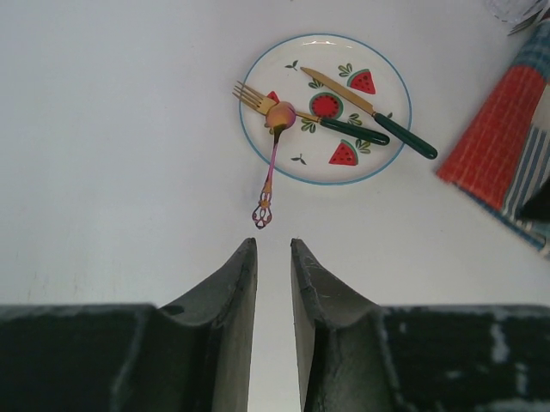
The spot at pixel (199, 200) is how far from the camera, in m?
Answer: The depth is 0.382 metres.
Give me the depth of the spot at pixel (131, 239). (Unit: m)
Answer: I'd estimate 0.368 metres.
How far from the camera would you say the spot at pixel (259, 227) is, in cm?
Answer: Around 37.1 centimetres.
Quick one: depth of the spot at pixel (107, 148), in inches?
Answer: It's about 15.6 inches away.
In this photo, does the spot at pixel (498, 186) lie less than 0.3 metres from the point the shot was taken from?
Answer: no
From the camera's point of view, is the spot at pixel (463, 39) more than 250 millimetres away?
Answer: yes
